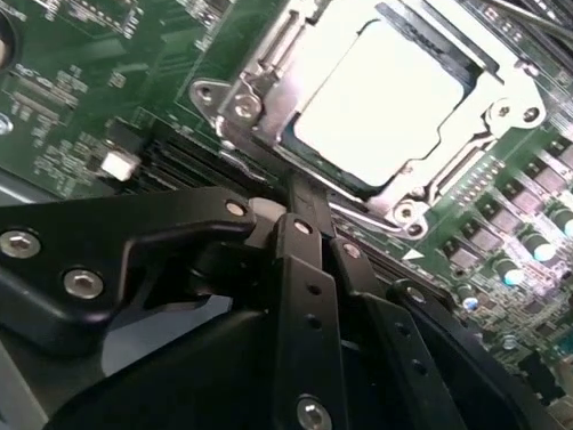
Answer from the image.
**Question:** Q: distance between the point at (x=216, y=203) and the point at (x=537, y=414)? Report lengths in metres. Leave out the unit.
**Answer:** 0.08

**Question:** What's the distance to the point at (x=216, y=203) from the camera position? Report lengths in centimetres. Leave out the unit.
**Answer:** 11

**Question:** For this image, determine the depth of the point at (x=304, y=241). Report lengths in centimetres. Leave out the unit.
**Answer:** 11

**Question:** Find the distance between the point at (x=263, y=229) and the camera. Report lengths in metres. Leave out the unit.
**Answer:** 0.12

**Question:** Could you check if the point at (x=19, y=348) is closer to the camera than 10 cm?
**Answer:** Yes

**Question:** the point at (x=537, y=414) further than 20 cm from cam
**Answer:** No

